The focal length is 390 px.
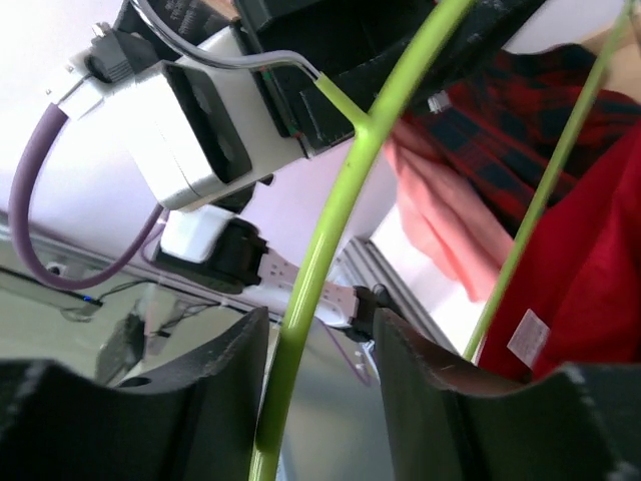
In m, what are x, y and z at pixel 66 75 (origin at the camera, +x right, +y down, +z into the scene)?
(-0.080, -0.051, 0.119)

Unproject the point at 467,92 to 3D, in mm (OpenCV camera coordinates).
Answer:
(164, -174, 451)

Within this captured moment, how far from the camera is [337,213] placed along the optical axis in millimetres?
118

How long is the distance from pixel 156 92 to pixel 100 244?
63.1 centimetres

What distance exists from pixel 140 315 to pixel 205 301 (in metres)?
0.121

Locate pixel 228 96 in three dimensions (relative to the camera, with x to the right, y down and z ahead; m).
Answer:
(-0.036, -0.055, 0.147)

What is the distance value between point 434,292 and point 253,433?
1.978ft

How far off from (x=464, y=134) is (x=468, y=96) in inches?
1.69

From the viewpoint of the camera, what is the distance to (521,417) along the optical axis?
1.66 inches

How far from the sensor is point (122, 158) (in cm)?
57.4

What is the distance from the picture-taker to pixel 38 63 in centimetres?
47.9

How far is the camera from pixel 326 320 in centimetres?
61.4

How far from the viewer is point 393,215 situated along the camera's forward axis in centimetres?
84.5

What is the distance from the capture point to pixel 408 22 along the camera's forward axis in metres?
0.144

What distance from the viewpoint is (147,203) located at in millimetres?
637

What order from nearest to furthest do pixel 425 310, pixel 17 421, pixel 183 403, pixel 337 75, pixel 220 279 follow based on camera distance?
pixel 17 421 → pixel 183 403 → pixel 337 75 → pixel 220 279 → pixel 425 310

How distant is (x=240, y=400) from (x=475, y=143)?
44.6cm

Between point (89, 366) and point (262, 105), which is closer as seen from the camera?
point (262, 105)

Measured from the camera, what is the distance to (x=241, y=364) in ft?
0.326

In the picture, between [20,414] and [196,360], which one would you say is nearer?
[20,414]

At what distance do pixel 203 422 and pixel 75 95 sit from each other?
11.0 centimetres

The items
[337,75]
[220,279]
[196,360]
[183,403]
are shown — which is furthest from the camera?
[220,279]

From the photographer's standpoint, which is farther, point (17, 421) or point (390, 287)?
point (390, 287)
